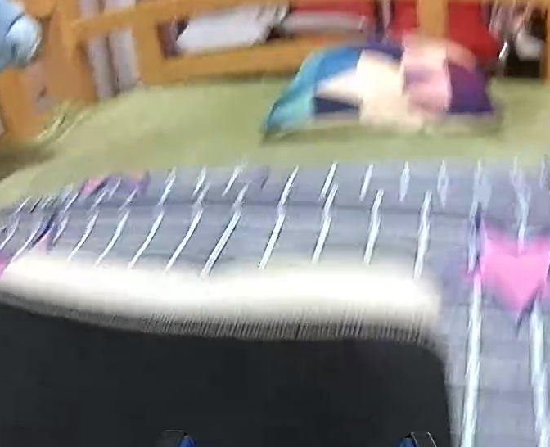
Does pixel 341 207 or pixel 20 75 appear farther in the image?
pixel 20 75

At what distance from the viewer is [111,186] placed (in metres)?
0.64

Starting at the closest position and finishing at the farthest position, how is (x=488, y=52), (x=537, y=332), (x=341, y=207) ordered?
(x=537, y=332)
(x=341, y=207)
(x=488, y=52)

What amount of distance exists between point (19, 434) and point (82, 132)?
91.4 centimetres

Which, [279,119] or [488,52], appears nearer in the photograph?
[279,119]

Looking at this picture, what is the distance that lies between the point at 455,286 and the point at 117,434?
0.26 m

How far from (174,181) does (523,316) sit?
0.43m

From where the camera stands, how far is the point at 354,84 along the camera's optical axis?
0.75m

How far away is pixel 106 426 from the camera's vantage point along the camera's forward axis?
0.729 ft

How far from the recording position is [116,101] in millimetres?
1173

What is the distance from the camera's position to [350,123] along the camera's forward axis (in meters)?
0.73

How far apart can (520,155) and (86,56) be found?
1078 millimetres

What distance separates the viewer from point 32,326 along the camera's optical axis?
29.9cm

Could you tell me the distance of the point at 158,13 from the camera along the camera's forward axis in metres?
1.10

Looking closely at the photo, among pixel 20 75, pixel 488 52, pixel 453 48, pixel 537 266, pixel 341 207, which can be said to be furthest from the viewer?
pixel 488 52

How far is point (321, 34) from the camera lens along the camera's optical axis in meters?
1.84

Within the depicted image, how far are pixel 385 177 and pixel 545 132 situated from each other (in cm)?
33.5

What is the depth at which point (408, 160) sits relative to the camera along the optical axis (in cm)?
62.7

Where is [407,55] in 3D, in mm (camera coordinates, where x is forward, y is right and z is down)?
(812, 220, -293)

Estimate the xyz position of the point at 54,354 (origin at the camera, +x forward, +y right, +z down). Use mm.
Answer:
(273, -132, 73)

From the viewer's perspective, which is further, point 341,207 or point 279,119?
point 279,119

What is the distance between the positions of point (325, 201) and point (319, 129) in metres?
0.29

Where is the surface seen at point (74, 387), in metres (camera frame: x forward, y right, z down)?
(0.248, -0.110, 0.085)
